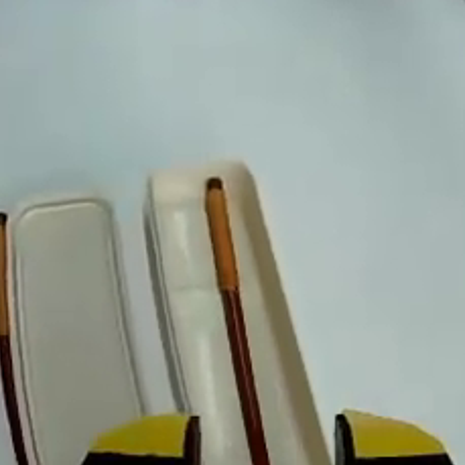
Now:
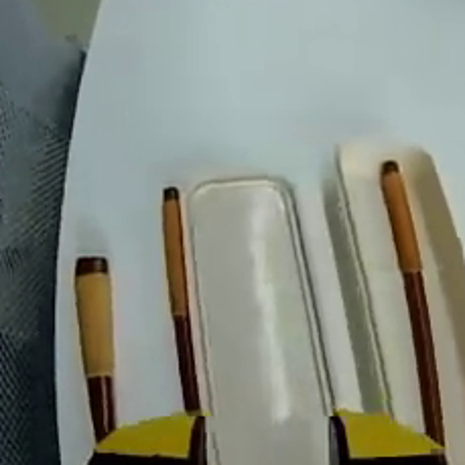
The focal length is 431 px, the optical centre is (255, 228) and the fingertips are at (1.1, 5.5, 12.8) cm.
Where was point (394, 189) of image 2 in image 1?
[216, 207]
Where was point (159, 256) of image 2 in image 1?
out of view
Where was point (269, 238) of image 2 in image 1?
[90, 259]
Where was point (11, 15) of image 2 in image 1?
out of view
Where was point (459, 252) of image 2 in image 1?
[276, 268]
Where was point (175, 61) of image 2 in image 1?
[25, 87]
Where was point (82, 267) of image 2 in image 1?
out of view
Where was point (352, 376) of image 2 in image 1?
[165, 391]
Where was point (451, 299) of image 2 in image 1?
[272, 315]
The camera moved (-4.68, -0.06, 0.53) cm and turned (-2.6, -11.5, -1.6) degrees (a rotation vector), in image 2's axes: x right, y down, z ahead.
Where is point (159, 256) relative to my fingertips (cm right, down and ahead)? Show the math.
In image 1: out of view, so can't triangulate
Depth ≈ 19.8 cm
Right of the camera = (x - centre x) × depth / focal length = (159 - 255) × 19.8 / 431 = -4.4 cm
Down from the camera = (y - centre y) × depth / focal length = (256 - 228) × 19.8 / 431 = 1.3 cm
Offset = (right, down, depth) - fingertips = (-4.4, 1.3, 19.8) - (1.1, 5.5, 12.8) = (-5.5, -4.2, 7.0) cm
Is that point where the fingertips would close? no
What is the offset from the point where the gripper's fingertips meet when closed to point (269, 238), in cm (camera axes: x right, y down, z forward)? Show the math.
In image 1: (90, 259)
Lens distortion: too large to triangulate
Depth ≈ 20.4 cm
Right of the camera = (x - centre x) × depth / focal length = (269 - 255) × 20.4 / 431 = 0.7 cm
Down from the camera = (y - centre y) × depth / focal length = (238 - 228) × 20.4 / 431 = 0.5 cm
Offset = (right, down, depth) - fingertips = (0.7, 0.5, 20.4) - (1.1, 5.5, 12.8) = (-0.4, -5.0, 7.6) cm
Is that point where the fingertips would close? no
